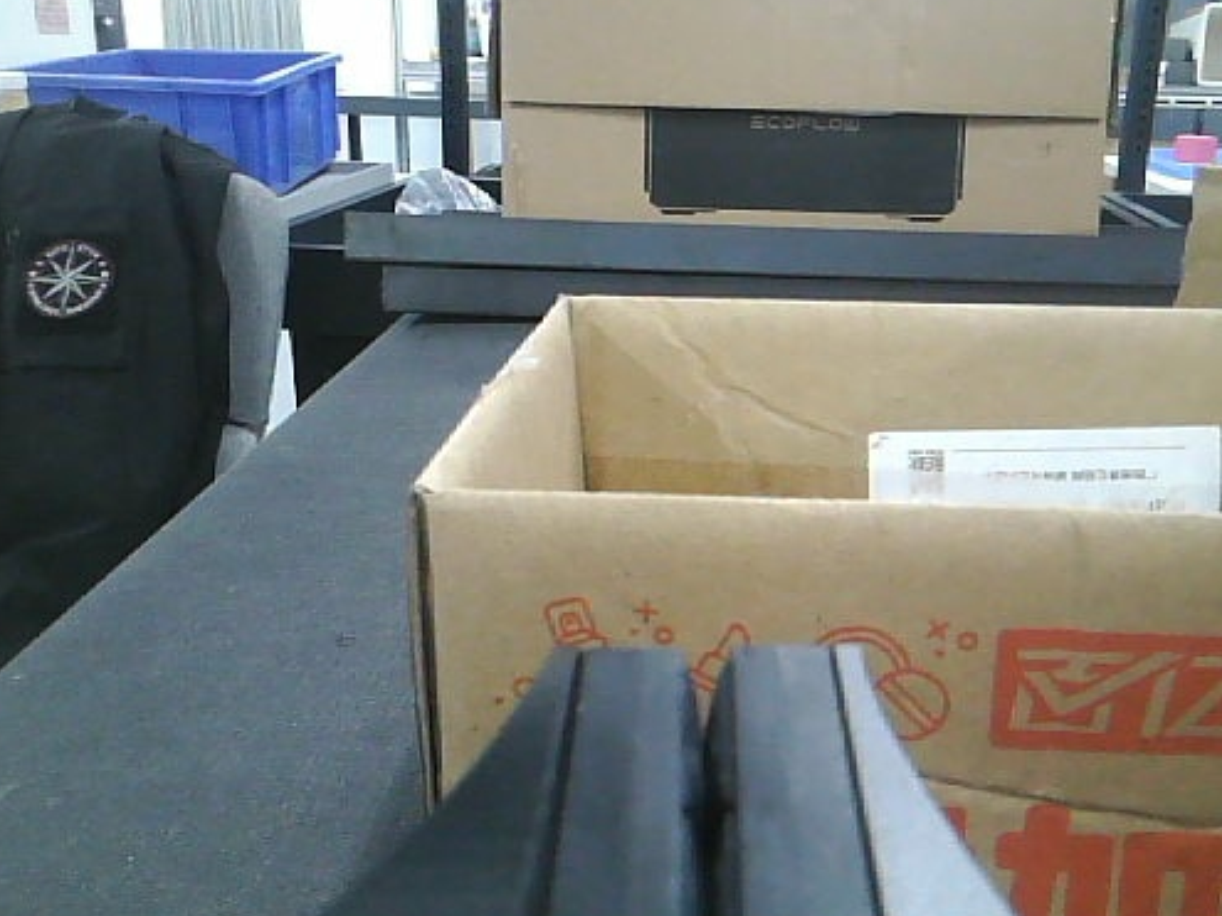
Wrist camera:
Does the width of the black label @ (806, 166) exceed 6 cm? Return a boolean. True
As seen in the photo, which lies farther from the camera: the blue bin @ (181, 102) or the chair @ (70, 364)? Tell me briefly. The blue bin, by depth.
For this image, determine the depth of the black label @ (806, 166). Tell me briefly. Close to 99.5 cm.
